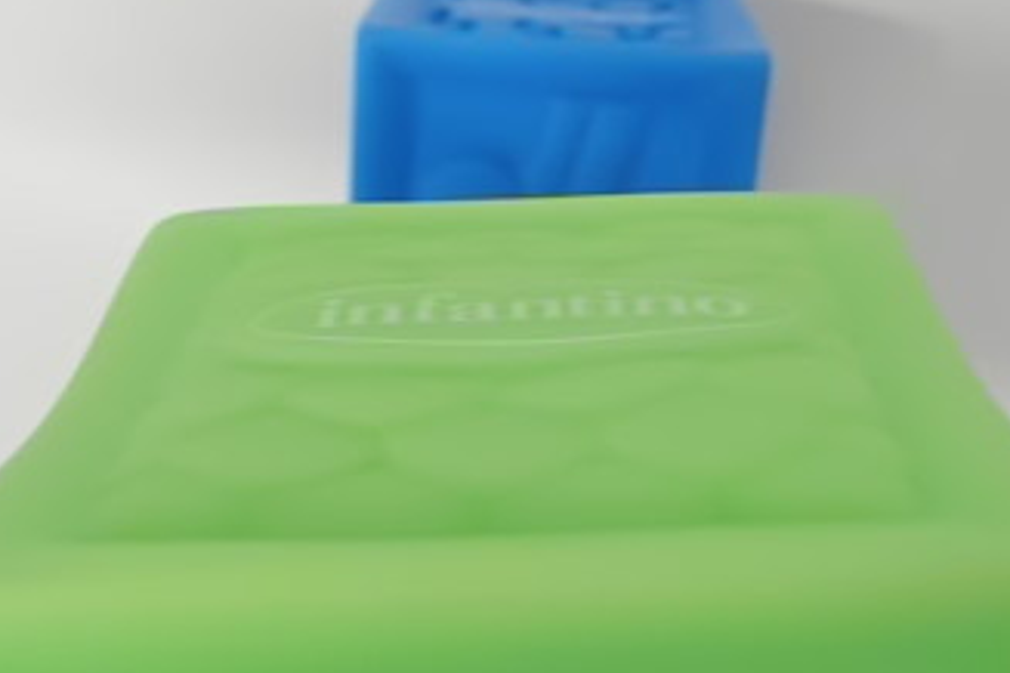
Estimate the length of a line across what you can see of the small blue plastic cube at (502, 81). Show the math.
Physical size ≈ 5.3 cm
Edge pixels: (356, 81), (767, 81)
Size in pixels = 767 - 356 = 411 px
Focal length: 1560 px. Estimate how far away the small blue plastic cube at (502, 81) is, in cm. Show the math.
Depth = focal length · physical size / size in pixels = 1560 · 5.3 / 411 = 20.1 cm
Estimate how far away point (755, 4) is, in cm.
24.8
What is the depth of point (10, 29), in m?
0.249
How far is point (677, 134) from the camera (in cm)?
20.3
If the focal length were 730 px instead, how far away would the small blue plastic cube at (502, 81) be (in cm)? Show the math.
Depth = focal length · physical size / size in pixels = 730 · 5.3 / 411 = 9.4 cm
